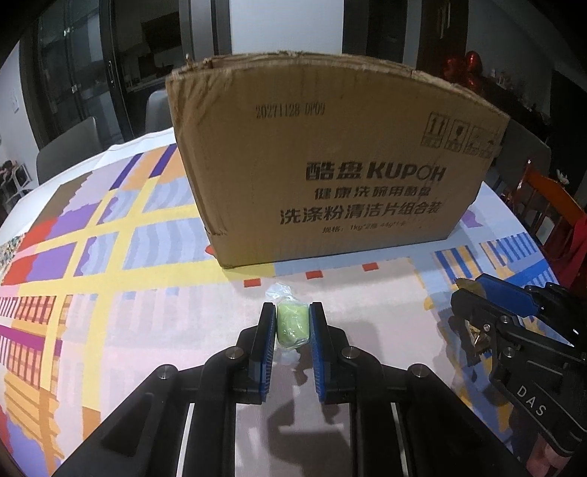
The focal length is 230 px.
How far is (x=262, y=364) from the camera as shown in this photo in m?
0.072

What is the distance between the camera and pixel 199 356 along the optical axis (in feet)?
0.441

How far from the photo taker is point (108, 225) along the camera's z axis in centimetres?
22.8

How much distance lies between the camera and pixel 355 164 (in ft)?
0.408

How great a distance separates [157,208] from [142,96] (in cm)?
335.2

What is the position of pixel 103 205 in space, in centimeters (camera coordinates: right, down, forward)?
(-29.4, -5.7, 26.4)

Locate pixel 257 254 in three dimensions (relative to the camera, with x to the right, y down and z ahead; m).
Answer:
(-0.028, 0.012, 0.176)

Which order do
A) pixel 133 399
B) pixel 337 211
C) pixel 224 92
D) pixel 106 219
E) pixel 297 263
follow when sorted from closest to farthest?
pixel 133 399
pixel 224 92
pixel 337 211
pixel 297 263
pixel 106 219

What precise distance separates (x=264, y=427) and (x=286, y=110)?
17.4 centimetres

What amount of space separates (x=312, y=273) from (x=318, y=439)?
0.125 meters

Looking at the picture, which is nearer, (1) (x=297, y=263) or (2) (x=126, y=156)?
(1) (x=297, y=263)

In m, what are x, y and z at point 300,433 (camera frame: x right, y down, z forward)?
(0.004, 0.117, 0.102)

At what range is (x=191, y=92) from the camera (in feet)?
0.261

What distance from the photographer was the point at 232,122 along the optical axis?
95 mm

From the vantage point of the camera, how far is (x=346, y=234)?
6.83 inches

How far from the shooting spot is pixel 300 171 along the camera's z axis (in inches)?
4.85

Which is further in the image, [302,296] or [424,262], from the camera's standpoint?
[424,262]

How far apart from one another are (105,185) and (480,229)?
591 mm

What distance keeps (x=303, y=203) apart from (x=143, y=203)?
9.24 inches

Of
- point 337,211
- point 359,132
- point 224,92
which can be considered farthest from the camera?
point 337,211

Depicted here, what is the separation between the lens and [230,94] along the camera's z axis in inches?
3.33

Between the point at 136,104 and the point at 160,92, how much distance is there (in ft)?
9.733
